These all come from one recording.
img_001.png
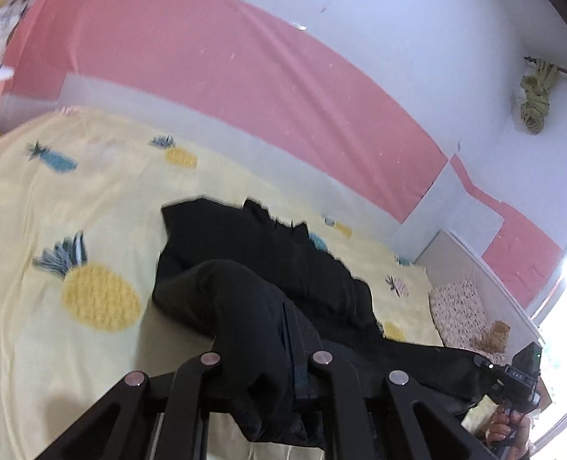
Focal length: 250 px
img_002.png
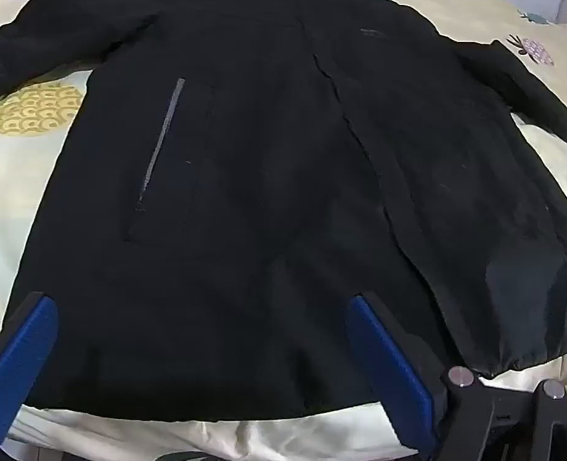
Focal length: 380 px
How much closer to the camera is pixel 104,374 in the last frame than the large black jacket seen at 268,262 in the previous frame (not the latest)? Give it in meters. 0.292 m
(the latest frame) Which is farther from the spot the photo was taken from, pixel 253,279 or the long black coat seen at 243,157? The long black coat seen at 243,157
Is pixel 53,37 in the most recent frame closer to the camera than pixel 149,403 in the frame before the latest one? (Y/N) N
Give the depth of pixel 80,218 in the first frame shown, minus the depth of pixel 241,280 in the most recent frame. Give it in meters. 0.121 m
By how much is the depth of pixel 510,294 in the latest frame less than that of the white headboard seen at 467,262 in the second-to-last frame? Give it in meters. 0.828 m
